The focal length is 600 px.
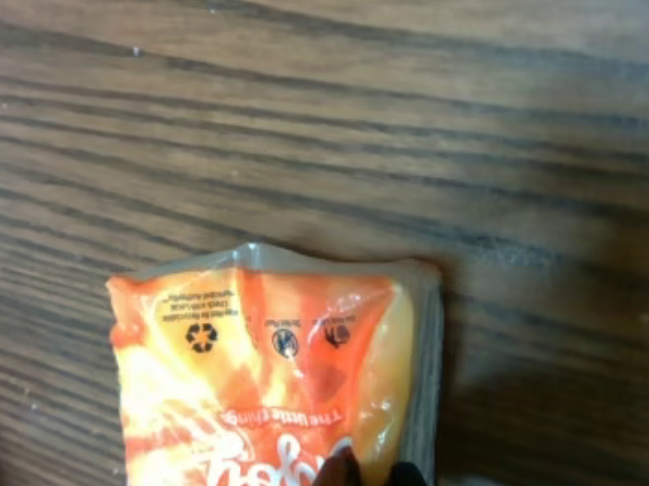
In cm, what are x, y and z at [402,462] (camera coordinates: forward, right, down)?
(8.7, 1.2, 3.3)

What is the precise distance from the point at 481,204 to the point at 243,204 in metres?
0.05

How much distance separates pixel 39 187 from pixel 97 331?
35 millimetres

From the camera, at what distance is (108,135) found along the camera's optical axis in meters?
0.13

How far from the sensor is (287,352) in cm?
9.9

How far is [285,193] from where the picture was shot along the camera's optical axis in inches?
4.46

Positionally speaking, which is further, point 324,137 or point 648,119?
point 324,137

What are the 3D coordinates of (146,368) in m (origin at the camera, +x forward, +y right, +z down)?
(0.112, -0.032, 0.023)

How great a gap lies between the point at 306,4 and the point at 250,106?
0.068 ft

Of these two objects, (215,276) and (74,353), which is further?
(74,353)

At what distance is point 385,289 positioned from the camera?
9.4 centimetres

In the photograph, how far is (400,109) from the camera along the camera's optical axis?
0.337 ft

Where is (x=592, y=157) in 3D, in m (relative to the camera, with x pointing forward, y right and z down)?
(0.090, 0.042, -0.013)

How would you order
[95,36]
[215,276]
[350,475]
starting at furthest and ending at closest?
[95,36] → [215,276] → [350,475]

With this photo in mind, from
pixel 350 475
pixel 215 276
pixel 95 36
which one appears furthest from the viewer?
pixel 95 36

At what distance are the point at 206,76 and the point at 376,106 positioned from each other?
36 mm

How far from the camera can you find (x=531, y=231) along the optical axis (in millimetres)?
95

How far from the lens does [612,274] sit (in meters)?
0.09

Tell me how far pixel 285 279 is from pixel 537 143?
0.05 metres

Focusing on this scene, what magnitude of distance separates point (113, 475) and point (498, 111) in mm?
114

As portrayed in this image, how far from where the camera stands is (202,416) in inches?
4.18

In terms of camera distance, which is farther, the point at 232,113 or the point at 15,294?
the point at 15,294

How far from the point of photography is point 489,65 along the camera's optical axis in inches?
3.78
